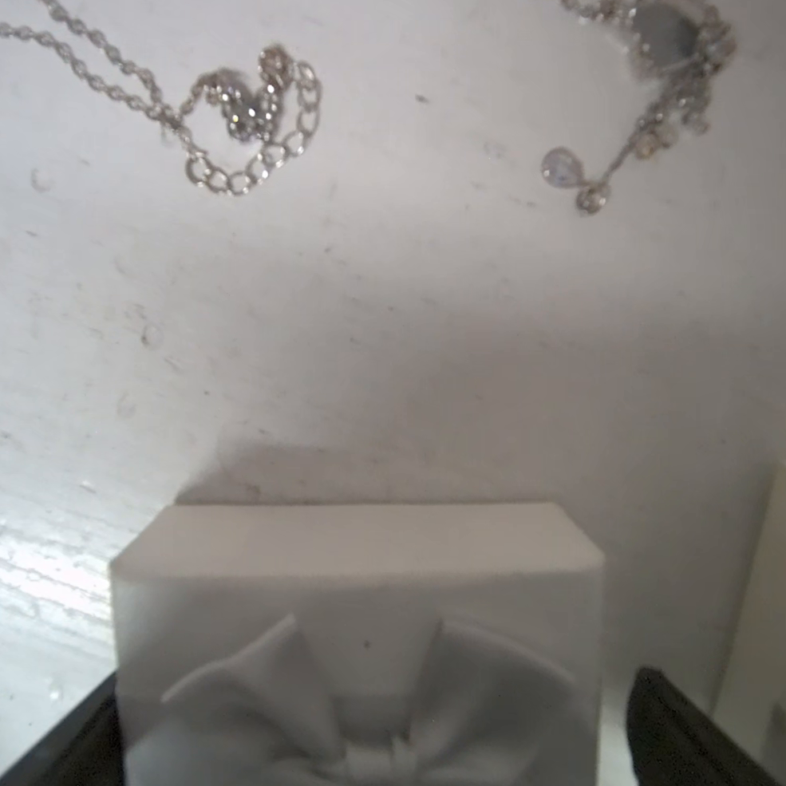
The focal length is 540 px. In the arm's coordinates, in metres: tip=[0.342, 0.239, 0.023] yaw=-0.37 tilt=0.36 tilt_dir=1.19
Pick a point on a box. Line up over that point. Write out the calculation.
Box: pixel (360, 630)
Spot straight below the gripper: (388, 698)
Error right in the image: about -0.004 m
Error up in the image: about 0.019 m
Image right, in the arm's axes = (cos(yaw), sin(yaw)) = (cos(-0.37), sin(-0.37)) = (0.932, -0.362)
Image up, in the arm's axes = (-sin(yaw), cos(yaw)) = (0.362, 0.932)
Move = error right * image right + error up * image up = -0.004 * (0.932, -0.362) + 0.019 * (0.362, 0.932) = (0.003, 0.019) m
Target = tip + move = (0.342, 0.239) + (0.003, 0.019) = (0.345, 0.258) m
Length of the move = sqrt(0.003^2 + 0.019^2) = 0.019 m
Lined up already (within 0.02 m)? 0.019 < 0.02, so yes
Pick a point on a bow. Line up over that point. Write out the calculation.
Bow: pixel (371, 748)
Spot straight below the gripper: (388, 698)
Error right in the image: about -0.002 m
Error up in the image: about 0.003 m
Image right, in the arm's axes = (cos(yaw), sin(yaw)) = (cos(-0.37), sin(-0.37)) = (0.932, -0.362)
Image up, in the arm's axes = (-sin(yaw), cos(yaw)) = (0.362, 0.932)
Move = error right * image right + error up * image up = -0.002 * (0.932, -0.362) + 0.003 * (0.362, 0.932) = (-0.001, 0.004) m
Target = tip + move = (0.342, 0.239) + (-0.001, 0.004) = (0.341, 0.243) m
Length of the move = sqrt((-0.001)^2 + 0.004^2) = 0.004 m
Lined up already (within 0.02 m)? 0.004 < 0.02, so yes
